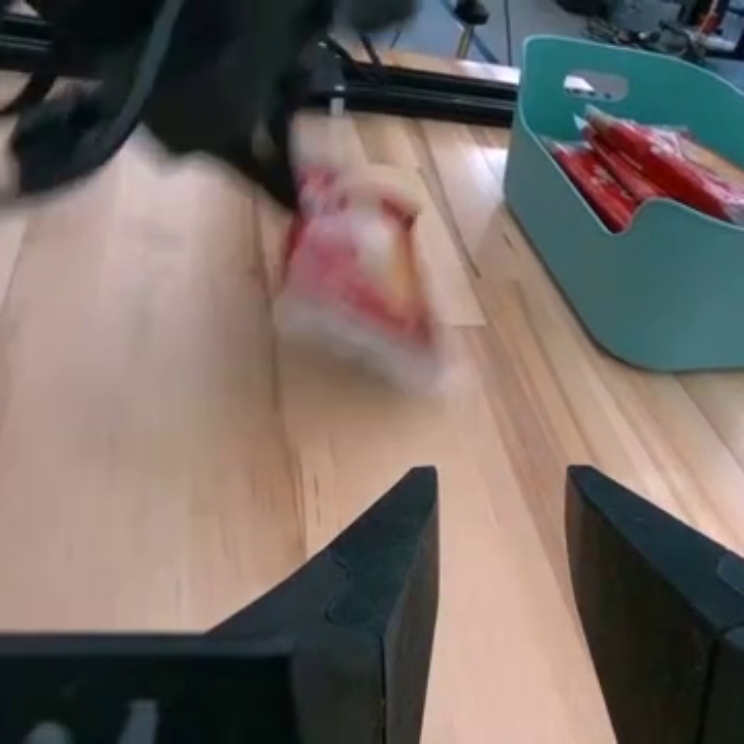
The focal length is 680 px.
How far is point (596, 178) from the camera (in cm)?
47.7
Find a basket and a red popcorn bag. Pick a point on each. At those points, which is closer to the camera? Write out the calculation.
Basket: at (695, 292), depth: about 38.1 cm
Red popcorn bag: at (352, 300), depth: about 31.5 cm
Comparison: 31.5 < 38.1
Closer: red popcorn bag
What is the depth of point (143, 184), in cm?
45.8
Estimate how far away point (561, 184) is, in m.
0.449
